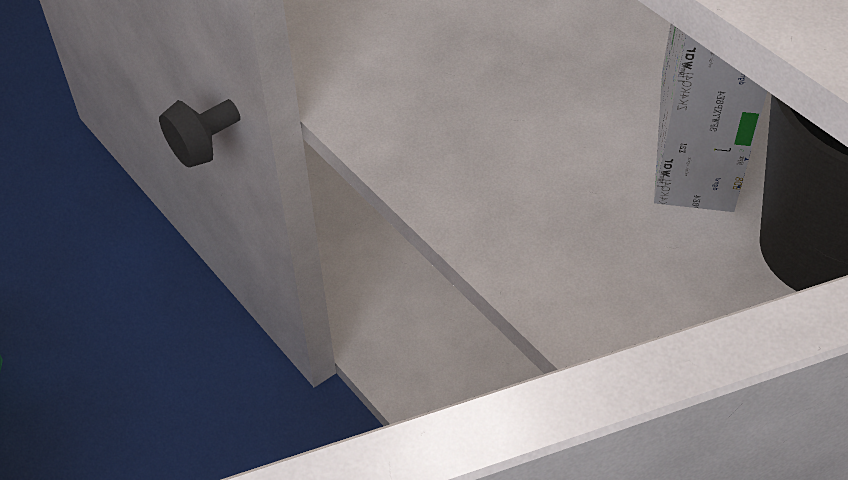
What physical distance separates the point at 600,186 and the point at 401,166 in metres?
0.077

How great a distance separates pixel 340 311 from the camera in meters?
0.637

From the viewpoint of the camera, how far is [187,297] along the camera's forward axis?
658 millimetres

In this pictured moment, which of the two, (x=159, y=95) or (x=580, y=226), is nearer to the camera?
(x=580, y=226)

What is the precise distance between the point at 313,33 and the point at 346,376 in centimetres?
18.6

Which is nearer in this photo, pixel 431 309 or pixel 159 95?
pixel 159 95

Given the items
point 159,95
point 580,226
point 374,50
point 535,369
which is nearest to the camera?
point 580,226

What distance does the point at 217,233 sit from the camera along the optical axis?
61.6 cm

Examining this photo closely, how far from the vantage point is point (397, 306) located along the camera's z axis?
63.9 centimetres

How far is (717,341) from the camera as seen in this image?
20.0 centimetres

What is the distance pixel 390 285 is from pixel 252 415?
0.102 meters

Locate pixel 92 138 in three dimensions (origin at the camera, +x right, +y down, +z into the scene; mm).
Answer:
(-203, -62, 737)

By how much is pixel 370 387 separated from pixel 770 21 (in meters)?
0.389

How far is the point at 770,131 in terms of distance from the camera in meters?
0.390

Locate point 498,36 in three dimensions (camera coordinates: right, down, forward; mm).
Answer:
(32, -87, 511)

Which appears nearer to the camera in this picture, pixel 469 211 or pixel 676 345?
pixel 676 345

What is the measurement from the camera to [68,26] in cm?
64.8

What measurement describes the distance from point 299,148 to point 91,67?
0.217 metres

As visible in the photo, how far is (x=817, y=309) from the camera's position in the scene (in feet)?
0.669

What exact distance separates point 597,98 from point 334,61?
11.1 cm

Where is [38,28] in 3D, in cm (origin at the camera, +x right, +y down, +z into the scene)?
(-25.8, -14.1, 80.3)

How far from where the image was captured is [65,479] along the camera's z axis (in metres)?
0.589

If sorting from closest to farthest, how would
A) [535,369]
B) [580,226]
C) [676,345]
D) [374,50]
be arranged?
[676,345] → [580,226] → [374,50] → [535,369]
